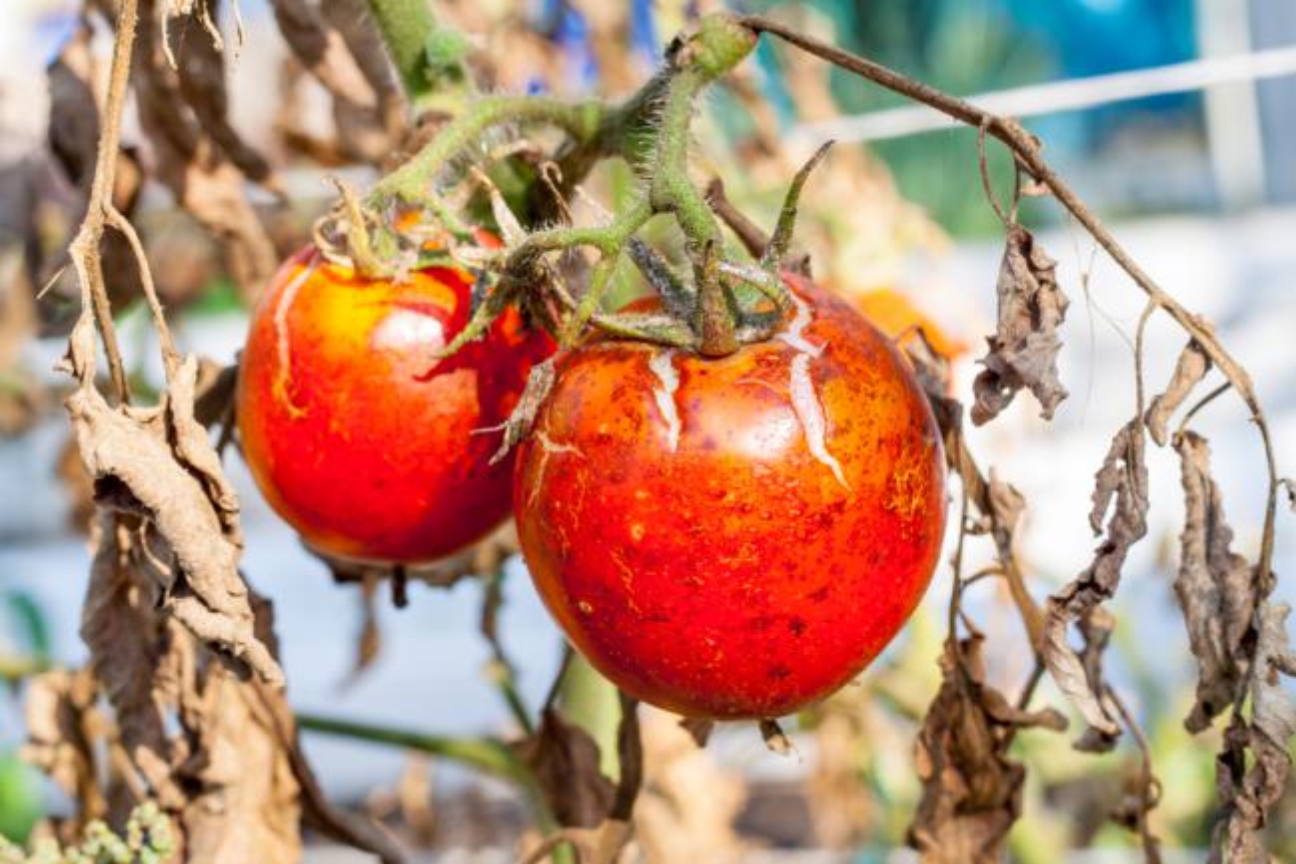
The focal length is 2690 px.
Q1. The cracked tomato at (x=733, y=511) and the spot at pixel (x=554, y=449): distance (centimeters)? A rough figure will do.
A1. 3 centimeters

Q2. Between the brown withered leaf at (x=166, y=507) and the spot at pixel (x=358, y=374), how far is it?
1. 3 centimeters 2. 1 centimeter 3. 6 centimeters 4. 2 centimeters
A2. 3

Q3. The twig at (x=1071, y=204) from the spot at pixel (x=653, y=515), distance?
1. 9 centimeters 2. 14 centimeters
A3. 1

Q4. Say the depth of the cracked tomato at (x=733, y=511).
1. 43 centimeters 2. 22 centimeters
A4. 1

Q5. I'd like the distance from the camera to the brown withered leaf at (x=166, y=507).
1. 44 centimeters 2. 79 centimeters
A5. 1

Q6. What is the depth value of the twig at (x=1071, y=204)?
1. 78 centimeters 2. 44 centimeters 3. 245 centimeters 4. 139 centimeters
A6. 2

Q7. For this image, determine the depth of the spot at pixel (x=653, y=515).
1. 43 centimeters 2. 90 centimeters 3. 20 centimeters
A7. 1

